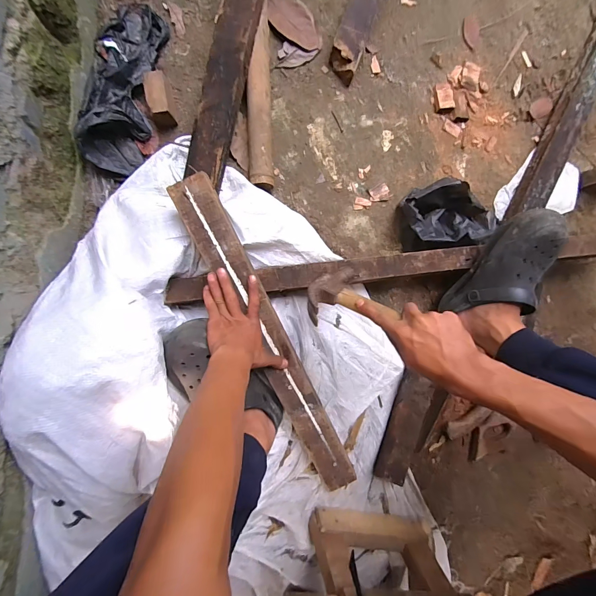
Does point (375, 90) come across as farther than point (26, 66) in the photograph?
Yes

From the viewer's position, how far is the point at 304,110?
64.1 cm

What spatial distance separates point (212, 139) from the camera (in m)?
0.543

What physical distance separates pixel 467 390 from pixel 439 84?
660 millimetres

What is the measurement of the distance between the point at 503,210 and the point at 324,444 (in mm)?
639

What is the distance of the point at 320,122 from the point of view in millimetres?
647

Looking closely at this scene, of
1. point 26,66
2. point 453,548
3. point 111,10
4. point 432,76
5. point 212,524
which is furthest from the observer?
point 453,548

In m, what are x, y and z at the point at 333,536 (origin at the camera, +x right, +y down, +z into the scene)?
(0.068, 0.455, 0.611)

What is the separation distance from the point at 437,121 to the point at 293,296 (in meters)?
0.494

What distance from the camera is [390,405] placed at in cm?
65.8

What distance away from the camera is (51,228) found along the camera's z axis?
1.670 feet

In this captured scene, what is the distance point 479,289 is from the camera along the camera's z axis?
56.2 centimetres

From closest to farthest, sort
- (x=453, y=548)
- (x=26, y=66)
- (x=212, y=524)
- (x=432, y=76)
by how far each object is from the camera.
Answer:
(x=212, y=524), (x=26, y=66), (x=432, y=76), (x=453, y=548)

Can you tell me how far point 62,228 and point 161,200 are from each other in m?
0.163

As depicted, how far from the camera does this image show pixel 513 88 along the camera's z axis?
0.690 metres

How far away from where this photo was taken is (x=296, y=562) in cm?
66.3

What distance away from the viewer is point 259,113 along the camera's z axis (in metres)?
0.582

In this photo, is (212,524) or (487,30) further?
(487,30)

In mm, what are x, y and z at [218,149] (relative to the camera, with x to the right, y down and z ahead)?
(-137, -257, 547)

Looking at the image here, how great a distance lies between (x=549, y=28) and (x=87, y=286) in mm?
1086

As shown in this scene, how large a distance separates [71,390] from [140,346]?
0.094 meters

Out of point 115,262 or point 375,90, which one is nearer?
point 115,262

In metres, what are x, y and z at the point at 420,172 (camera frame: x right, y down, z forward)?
(0.268, -0.274, 0.675)
